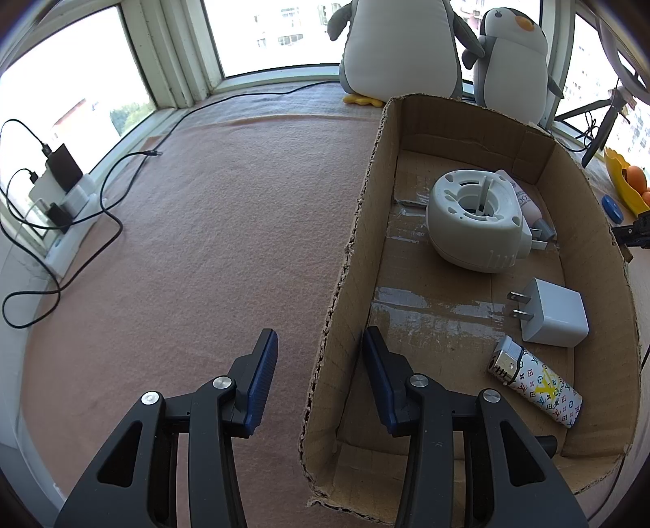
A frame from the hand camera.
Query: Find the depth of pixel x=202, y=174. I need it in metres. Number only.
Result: 0.234
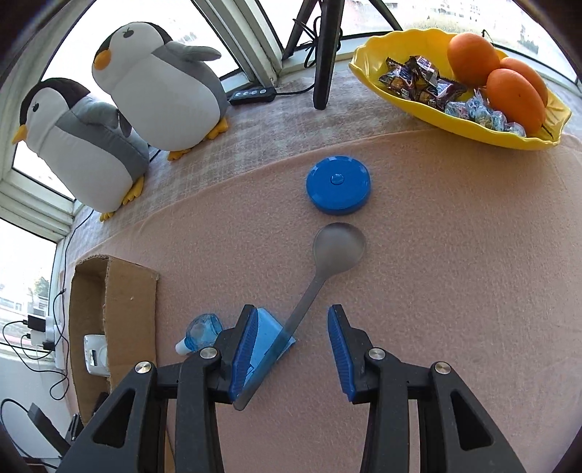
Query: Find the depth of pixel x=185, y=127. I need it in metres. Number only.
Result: 0.221
